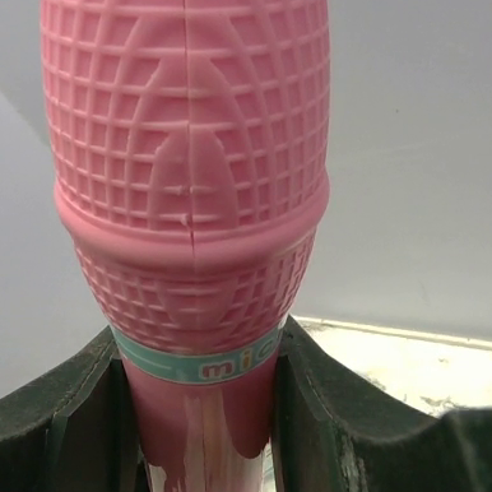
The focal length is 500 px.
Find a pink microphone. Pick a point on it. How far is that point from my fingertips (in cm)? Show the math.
Where the fingertips would meet: pixel (207, 325), depth ≈ 14.9 cm
Pink microphone: pixel (186, 57), depth ≈ 5.6 cm
Forward = object depth − fingertip depth = 5.6 − 14.9 = -9.3 cm
Right of the fingertips ≈ 0.1 cm
Down from the fingertips ≈ -4.2 cm
Straight-line distance = √(forward² + right² + down²) = √((-9.3)² + 0.1² + (-4.2)²) = 10.2 cm
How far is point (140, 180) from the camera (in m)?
0.064
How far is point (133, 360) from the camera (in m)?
0.094
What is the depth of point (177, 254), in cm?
6.8
